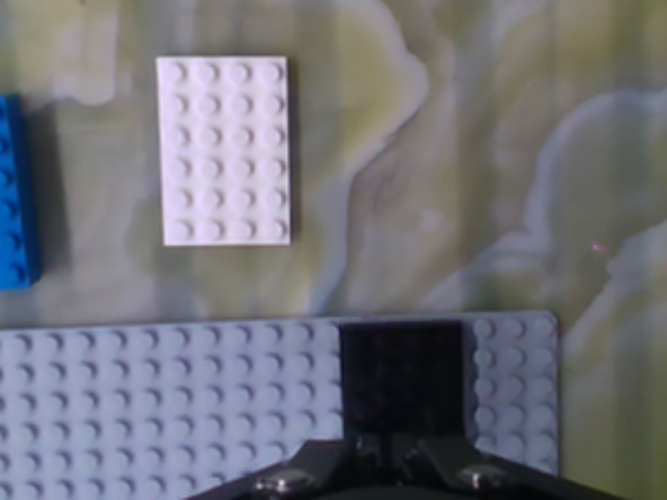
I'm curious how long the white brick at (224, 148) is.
Around 1.9 inches, longest side.

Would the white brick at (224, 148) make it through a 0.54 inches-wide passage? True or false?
False

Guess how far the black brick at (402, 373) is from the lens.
10.2 inches, roughly.

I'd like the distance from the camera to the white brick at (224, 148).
The depth is 10.0 inches.

